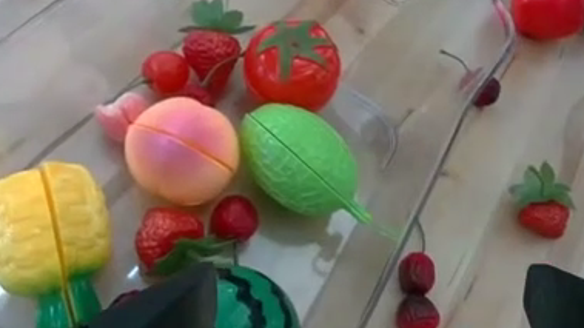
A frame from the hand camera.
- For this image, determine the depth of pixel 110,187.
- 263 millimeters
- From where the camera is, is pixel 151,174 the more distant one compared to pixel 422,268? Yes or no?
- no
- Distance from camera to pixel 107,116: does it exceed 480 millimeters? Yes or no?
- no
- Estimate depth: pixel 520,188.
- 314 millimeters
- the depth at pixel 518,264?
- 300 millimeters
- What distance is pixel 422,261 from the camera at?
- 268 millimeters
